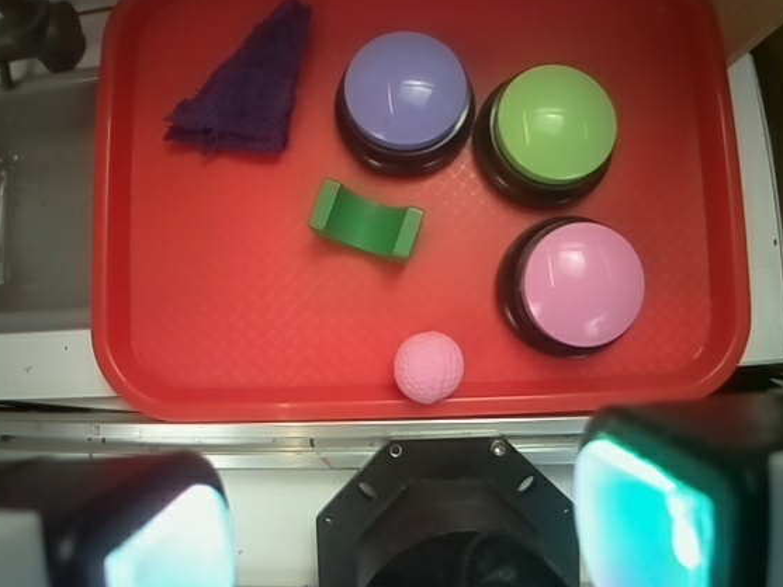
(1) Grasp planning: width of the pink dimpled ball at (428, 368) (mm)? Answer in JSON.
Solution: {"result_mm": 43}
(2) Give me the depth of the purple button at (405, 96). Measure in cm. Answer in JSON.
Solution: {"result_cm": 27.4}
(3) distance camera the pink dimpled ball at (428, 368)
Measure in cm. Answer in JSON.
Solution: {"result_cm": 27.7}
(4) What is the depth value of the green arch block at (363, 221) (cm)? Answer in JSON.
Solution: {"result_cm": 29.1}
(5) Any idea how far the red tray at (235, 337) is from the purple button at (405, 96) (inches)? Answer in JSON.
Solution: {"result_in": 7.3}
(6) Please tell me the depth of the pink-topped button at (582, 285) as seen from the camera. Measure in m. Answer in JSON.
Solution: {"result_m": 0.274}
